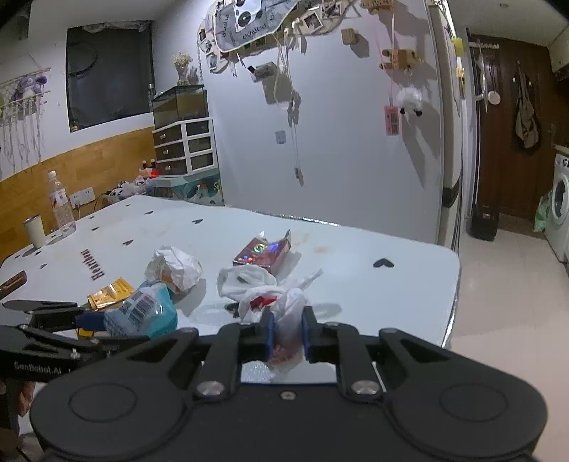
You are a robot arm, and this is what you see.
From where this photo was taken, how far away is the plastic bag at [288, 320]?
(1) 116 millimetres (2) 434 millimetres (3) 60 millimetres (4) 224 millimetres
1

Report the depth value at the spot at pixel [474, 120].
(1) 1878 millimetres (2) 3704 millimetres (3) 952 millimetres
1

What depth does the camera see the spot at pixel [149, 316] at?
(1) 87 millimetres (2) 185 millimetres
2

